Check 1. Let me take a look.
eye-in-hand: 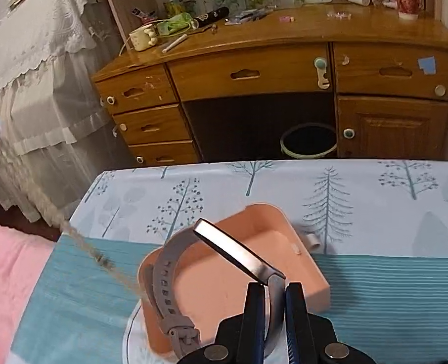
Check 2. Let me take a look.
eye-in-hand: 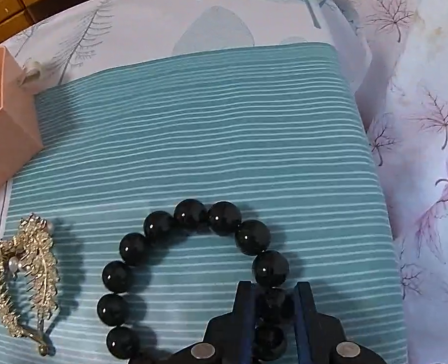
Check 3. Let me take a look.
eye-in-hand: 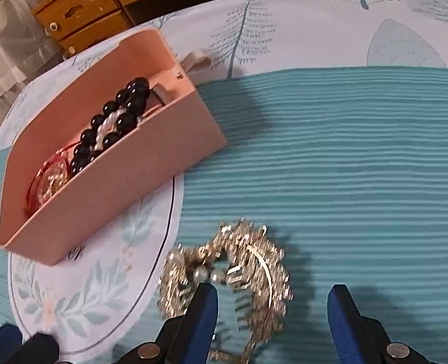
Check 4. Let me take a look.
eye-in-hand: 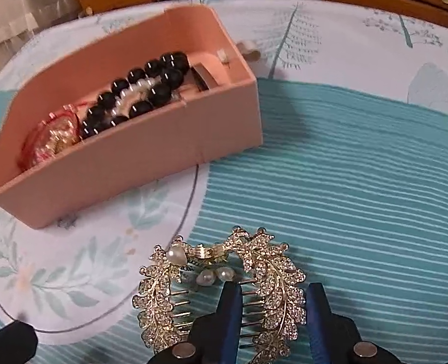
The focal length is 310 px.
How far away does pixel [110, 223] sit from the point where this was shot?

16.5 centimeters.

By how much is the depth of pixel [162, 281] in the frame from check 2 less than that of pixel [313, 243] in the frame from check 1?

21.1 centimeters.

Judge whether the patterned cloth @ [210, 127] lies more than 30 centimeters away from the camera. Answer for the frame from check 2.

No.

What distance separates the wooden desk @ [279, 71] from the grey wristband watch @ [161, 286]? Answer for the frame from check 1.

77.9 centimeters.

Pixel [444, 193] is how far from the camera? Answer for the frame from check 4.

13.7 centimeters.

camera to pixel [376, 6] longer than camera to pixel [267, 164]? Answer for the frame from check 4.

Yes.

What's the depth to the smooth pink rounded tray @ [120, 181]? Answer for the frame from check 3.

17.6 centimeters.

